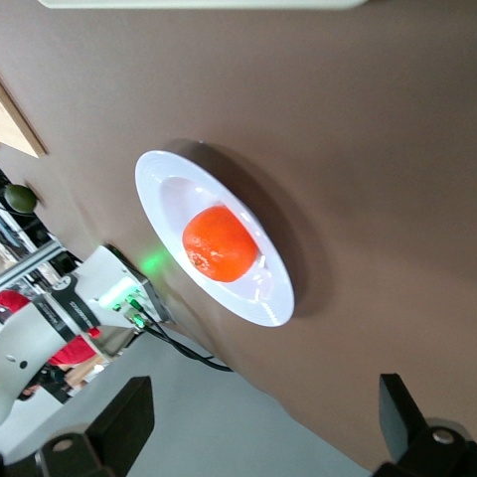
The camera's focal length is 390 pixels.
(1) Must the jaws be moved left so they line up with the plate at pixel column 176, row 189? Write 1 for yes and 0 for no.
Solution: 1
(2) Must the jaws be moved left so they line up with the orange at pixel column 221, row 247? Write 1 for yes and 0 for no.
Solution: 1
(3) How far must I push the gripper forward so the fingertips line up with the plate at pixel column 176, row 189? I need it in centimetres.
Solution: 24.5 cm
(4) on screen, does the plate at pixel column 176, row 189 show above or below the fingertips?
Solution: above
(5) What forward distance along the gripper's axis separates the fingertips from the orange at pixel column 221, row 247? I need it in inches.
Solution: 7.4 in
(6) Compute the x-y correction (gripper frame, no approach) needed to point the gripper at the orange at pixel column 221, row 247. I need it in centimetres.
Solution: left: 5.2 cm, up: 3.1 cm
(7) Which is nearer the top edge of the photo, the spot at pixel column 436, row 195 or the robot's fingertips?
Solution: the spot at pixel column 436, row 195
